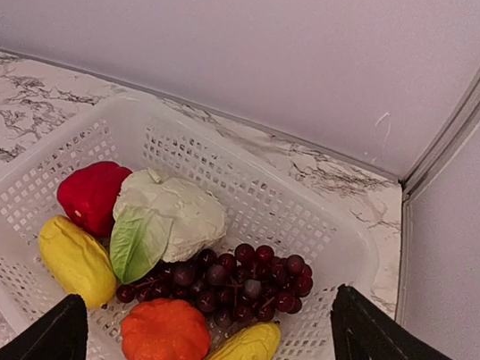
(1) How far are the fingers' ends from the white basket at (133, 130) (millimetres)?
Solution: 310
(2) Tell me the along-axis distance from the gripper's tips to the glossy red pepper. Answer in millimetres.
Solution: 194
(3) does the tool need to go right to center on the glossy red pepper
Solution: nope
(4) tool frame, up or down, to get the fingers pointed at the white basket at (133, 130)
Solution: down
